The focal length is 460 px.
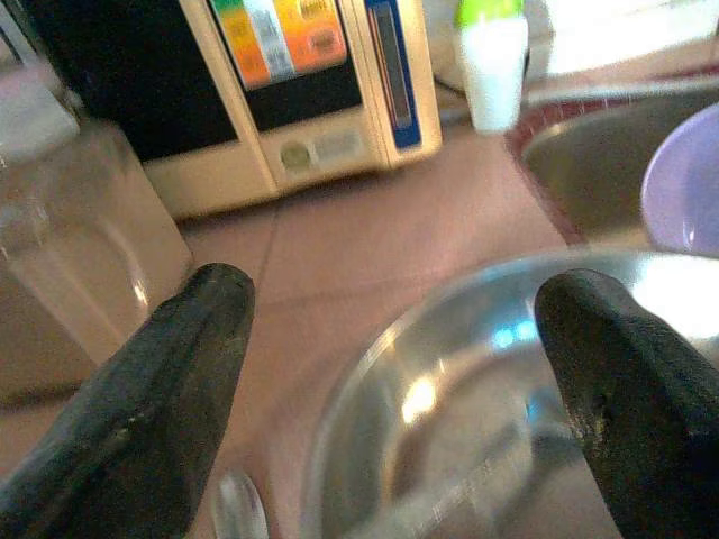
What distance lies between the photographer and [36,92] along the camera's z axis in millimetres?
195

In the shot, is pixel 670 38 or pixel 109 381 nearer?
pixel 109 381

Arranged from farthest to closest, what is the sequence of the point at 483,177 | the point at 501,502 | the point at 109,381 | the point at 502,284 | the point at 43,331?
the point at 483,177 → the point at 43,331 → the point at 502,284 → the point at 501,502 → the point at 109,381

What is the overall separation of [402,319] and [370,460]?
55mm

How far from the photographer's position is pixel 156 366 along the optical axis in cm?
6.4

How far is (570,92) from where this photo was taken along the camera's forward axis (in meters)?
0.373

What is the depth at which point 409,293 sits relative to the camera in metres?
0.240

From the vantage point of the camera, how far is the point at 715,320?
140 mm

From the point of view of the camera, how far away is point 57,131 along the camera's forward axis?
0.194 m

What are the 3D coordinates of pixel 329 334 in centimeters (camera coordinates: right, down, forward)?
(-1.5, 3.1, 23.2)

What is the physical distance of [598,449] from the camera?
0.253 feet

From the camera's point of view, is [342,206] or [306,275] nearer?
[306,275]

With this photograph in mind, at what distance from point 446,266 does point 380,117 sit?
11.2 cm

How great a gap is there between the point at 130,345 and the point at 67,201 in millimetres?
168

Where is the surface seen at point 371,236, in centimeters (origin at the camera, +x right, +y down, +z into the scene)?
(0.7, -2.4, 28.9)

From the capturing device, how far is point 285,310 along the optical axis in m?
0.254

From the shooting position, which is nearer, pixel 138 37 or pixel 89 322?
pixel 89 322

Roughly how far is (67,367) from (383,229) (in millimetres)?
190

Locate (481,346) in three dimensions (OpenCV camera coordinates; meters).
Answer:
(0.051, 0.031, 0.191)

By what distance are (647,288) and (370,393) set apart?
0.343ft

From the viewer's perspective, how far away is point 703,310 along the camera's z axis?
14.3cm

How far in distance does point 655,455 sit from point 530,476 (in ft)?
0.336

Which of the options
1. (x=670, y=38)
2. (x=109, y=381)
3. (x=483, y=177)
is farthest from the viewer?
(x=670, y=38)
